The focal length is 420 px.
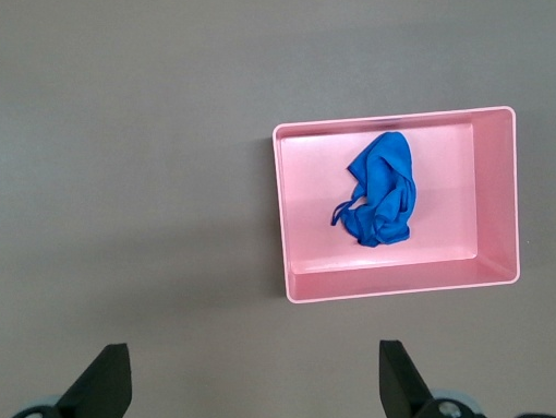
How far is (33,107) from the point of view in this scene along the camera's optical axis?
2.072 ft

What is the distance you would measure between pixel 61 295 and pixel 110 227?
0.137 meters

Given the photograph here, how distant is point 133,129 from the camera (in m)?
0.637

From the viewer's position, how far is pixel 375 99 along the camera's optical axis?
632 millimetres

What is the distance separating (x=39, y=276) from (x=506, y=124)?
2.393ft

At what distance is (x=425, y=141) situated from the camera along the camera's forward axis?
0.641m

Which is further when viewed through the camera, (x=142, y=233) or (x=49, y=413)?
(x=142, y=233)

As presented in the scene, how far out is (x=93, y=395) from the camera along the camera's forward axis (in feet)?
0.403

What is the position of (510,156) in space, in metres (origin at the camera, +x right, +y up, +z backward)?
(0.315, 0.071, -0.562)

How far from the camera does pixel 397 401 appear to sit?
126 millimetres

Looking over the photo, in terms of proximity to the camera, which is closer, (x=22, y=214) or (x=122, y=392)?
(x=122, y=392)

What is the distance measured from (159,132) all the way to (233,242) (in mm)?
203

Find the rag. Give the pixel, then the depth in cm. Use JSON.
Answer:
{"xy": [381, 189], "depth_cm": 61.6}

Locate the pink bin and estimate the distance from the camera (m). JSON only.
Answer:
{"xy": [400, 284], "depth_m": 0.606}

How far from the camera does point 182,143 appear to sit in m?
0.640

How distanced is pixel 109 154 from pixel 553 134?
0.684m

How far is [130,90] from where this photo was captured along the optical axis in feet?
2.062

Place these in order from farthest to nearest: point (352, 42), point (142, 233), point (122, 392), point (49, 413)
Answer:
point (142, 233), point (352, 42), point (122, 392), point (49, 413)

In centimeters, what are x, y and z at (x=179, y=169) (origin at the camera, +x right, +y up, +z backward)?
(-15.1, 6.0, -64.6)
